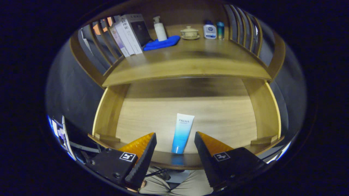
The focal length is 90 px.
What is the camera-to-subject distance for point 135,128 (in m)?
0.243

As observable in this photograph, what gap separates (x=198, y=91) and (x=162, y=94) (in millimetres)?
124

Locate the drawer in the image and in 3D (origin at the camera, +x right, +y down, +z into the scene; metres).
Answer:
(188,114), at (0.032, 0.050, 0.247)

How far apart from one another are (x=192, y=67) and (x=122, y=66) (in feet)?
0.831

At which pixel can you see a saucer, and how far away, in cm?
(189, 38), 28.5 cm

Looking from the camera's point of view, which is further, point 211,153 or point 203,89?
point 203,89

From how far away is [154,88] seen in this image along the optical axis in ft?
1.068

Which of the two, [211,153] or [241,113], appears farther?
[241,113]

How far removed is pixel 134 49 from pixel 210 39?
1.142ft

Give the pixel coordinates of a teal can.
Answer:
(220,29)

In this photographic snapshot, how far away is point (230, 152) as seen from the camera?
6.0cm

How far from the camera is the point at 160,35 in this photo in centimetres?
29.6

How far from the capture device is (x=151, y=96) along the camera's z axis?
30.6 centimetres

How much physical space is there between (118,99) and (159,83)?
0.180 meters

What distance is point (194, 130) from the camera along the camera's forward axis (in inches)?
8.57

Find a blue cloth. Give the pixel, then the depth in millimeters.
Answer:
[162,43], 277 millimeters

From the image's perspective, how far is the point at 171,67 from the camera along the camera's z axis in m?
0.189

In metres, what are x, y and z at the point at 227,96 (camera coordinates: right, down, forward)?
(0.167, -0.011, 0.255)

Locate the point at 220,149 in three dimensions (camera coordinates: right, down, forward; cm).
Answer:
(5.1, 6.8, 7.6)

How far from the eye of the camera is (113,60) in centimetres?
25.4

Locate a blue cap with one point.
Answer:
(207, 22)

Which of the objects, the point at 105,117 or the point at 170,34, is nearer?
the point at 105,117

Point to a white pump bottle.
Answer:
(159, 29)
